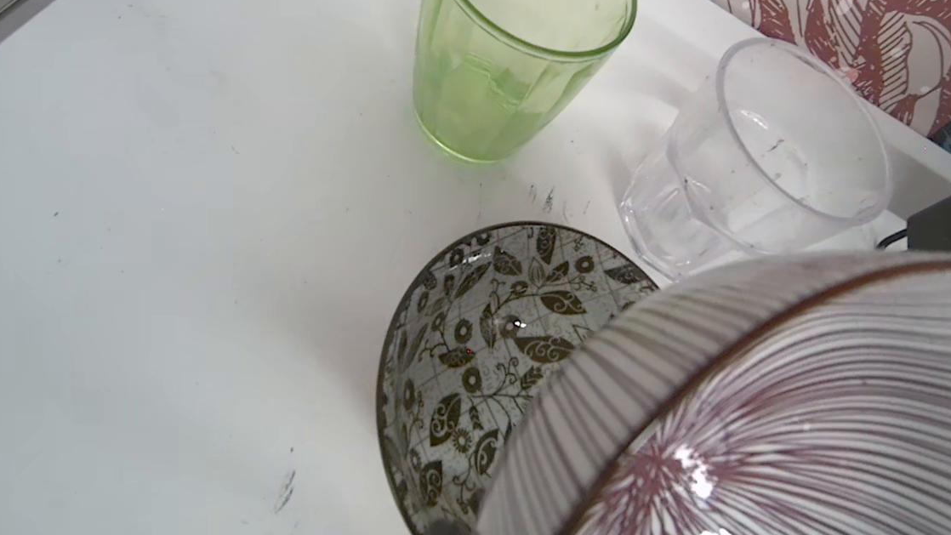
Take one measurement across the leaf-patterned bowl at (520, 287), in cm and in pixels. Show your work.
Real size ≈ 10.3 cm
Opposite edges: (387, 473), (576, 231)
Apparent size = √((576 − 387)² + (473 − 231)²) = 307 px
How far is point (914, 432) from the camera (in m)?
0.112
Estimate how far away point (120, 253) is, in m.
0.215
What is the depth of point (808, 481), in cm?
12.0
